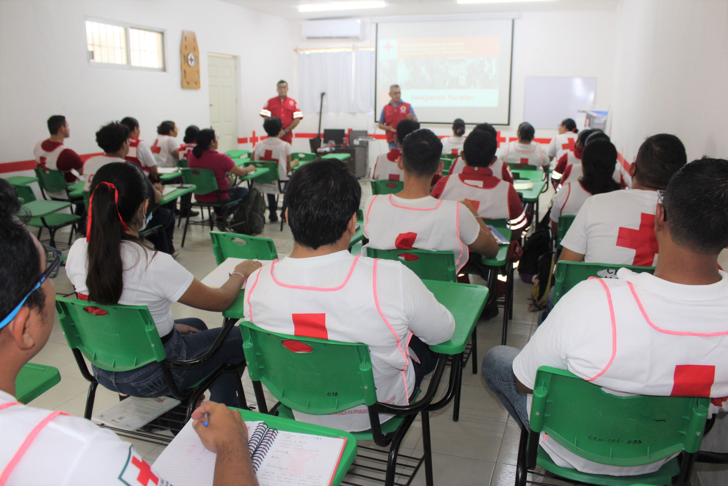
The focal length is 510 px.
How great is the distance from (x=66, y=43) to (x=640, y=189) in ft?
21.7

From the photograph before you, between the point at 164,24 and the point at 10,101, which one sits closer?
the point at 10,101

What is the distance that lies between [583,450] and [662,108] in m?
3.69

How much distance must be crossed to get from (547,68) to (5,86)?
8195 millimetres

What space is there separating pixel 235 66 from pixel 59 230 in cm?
494

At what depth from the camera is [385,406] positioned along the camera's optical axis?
1416 mm

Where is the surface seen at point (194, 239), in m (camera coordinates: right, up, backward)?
(-1.83, 0.03, -5.45)

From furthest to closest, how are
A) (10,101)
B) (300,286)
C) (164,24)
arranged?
1. (164,24)
2. (10,101)
3. (300,286)

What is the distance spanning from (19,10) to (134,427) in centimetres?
592

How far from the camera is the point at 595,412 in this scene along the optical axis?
1.18m

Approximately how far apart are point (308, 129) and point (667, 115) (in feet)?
26.5

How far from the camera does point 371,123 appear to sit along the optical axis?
10453 mm

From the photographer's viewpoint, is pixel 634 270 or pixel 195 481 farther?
pixel 634 270

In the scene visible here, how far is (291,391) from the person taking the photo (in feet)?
4.68

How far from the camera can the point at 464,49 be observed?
31.2ft

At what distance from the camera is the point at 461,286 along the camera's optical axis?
6.14 ft

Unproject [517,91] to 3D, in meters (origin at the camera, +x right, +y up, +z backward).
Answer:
(2.86, 2.81, -9.42)

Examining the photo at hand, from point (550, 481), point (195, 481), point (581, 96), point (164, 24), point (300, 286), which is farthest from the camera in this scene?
point (581, 96)

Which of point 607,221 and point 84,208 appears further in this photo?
point 84,208

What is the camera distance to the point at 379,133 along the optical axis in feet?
34.3

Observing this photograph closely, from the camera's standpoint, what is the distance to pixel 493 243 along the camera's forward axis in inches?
92.9

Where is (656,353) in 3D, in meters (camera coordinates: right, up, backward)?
(0.64, -0.24, -1.12)

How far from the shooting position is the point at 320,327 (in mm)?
1329
